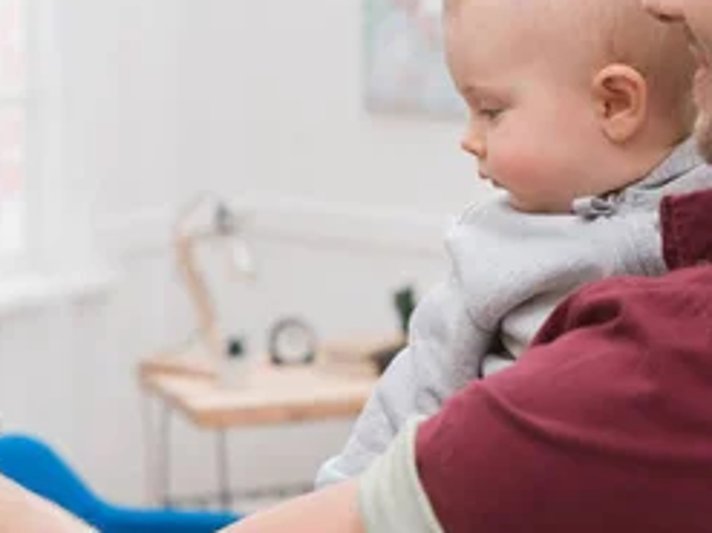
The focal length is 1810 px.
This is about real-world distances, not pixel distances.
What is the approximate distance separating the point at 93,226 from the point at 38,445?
1.21m

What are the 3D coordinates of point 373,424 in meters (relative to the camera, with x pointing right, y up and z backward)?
(0.01, -0.12, -1.44)

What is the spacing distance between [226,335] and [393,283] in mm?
559

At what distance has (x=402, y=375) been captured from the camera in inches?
56.7

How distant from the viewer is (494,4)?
1.39 metres

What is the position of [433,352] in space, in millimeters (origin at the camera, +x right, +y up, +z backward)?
(61, -67, -1418)

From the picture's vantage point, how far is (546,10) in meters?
1.37

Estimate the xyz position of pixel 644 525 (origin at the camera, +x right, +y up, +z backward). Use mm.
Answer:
(139, -125, -877)

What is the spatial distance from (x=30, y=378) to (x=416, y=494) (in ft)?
10.2

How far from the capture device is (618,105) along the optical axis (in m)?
1.37

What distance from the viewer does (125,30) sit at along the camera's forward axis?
4.02 m

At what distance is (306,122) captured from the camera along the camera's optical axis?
445 centimetres

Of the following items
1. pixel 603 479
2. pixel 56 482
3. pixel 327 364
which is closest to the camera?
pixel 603 479

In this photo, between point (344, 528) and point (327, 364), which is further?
point (327, 364)

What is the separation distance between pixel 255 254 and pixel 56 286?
2.60 feet

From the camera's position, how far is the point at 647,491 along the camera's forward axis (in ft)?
2.87

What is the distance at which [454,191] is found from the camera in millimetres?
4144

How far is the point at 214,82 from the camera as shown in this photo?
447 cm

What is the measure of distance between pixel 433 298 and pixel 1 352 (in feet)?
8.33

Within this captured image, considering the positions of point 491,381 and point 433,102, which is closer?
point 491,381

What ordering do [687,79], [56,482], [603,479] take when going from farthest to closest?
[56,482], [687,79], [603,479]

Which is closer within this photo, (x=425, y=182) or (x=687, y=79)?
(x=687, y=79)

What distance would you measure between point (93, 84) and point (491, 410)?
3.16 m
